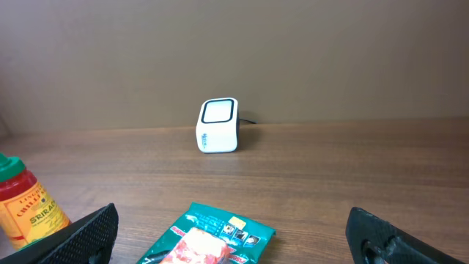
Q: Working right-to-left across the frame, which of the green pouch at x=245, y=234 and the bottle at x=33, y=218 gets handled last, the bottle at x=33, y=218 or the green pouch at x=245, y=234?
A: the bottle B: the green pouch
A: A
Q: After a quarter turn clockwise, is the bottle at x=33, y=218 above or below the green pouch at x=245, y=234?
A: above B: below
A: A
